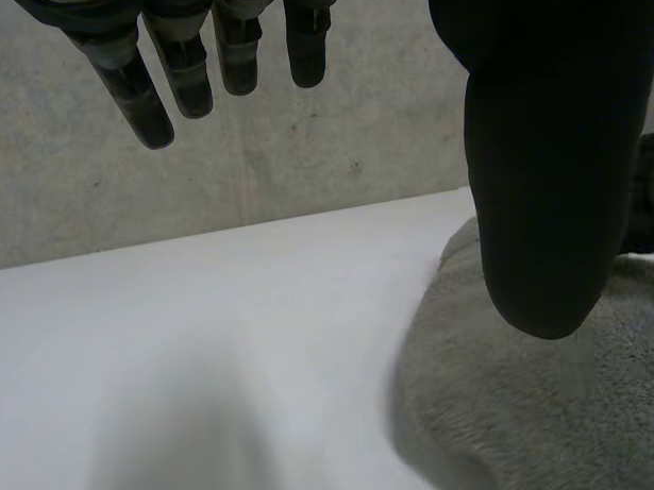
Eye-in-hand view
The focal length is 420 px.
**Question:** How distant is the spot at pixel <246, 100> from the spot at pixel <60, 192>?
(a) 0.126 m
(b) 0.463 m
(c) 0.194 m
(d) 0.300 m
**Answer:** (d)

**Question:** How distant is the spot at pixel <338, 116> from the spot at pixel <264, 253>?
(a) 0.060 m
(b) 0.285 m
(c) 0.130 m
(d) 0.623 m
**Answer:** (b)

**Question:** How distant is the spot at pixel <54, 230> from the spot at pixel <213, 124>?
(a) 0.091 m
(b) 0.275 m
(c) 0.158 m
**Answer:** (b)

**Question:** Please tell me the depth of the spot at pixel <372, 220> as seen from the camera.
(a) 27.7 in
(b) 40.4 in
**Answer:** (a)

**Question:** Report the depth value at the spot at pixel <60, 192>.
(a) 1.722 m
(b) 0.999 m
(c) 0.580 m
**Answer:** (c)

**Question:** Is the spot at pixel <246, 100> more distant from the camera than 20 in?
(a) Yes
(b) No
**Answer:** (a)

